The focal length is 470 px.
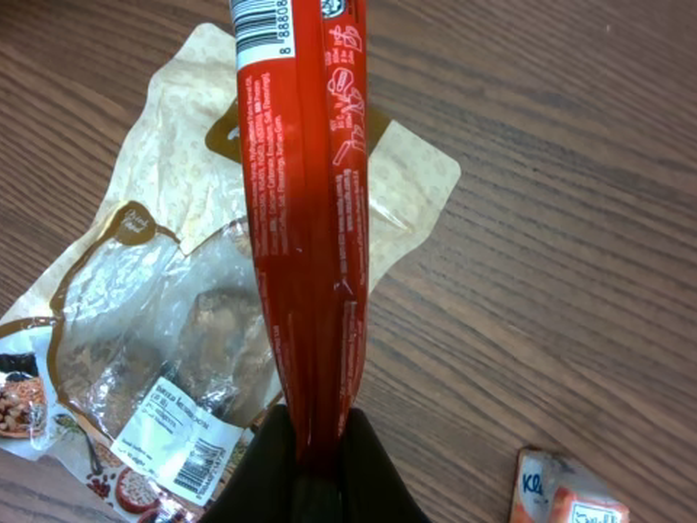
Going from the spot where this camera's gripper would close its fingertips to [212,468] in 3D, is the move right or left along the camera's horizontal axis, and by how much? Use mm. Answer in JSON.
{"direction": "left", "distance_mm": 55}

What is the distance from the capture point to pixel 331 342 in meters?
0.090

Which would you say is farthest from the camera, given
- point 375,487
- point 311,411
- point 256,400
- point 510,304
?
point 510,304

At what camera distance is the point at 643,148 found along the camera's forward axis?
0.823 ft

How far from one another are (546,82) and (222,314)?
0.664 feet

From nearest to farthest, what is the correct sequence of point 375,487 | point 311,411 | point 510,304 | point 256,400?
point 375,487 < point 311,411 < point 256,400 < point 510,304

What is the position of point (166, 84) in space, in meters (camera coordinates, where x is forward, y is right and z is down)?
(0.222, -0.088, -0.085)

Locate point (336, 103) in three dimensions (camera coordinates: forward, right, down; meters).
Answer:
(0.094, -0.003, -0.032)

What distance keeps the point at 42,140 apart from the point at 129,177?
5.5cm

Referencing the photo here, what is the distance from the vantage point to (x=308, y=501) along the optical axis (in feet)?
0.265

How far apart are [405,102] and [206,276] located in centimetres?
13.4

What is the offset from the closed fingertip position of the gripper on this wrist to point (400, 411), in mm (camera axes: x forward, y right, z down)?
(143, 31, 41)

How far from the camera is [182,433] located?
203 mm

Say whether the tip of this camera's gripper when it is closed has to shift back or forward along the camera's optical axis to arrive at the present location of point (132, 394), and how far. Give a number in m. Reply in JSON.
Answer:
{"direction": "forward", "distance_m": 0.110}

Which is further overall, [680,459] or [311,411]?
[680,459]

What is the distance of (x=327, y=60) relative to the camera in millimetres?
95

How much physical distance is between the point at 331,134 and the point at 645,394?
0.235m

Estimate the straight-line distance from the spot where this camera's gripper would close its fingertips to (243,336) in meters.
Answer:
0.126

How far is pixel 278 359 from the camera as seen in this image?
0.091 metres

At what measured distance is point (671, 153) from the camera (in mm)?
251

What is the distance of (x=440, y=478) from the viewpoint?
0.238 meters

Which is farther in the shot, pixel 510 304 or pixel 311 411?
pixel 510 304

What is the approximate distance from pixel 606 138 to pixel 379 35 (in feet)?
0.424

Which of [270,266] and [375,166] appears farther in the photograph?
[375,166]

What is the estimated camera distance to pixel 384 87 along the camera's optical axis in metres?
0.244

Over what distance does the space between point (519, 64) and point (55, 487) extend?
12.62 inches

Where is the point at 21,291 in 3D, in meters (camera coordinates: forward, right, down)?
(0.230, -0.167, 0.015)
